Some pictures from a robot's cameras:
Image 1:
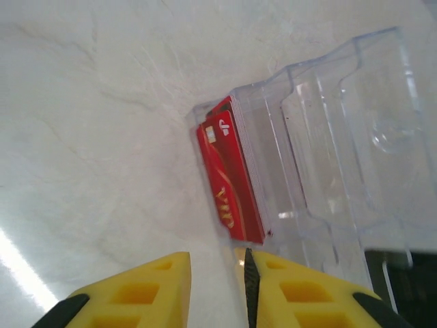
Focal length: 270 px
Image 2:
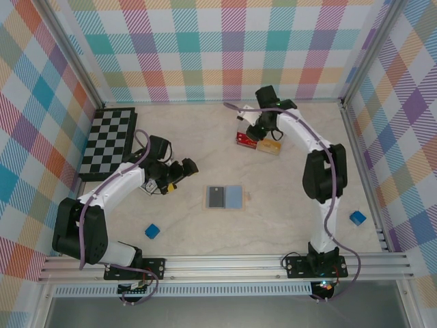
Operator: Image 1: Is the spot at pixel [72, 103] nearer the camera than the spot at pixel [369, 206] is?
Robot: Yes.
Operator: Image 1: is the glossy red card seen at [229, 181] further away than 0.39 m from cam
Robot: No.
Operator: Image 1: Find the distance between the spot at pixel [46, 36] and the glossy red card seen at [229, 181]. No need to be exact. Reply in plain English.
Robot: It's about 0.17 m.
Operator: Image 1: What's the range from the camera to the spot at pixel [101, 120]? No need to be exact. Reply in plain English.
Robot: The spot at pixel [101, 120] sits about 0.20 m away.
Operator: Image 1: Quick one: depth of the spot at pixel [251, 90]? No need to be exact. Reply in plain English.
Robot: Approximately 0.21 m.
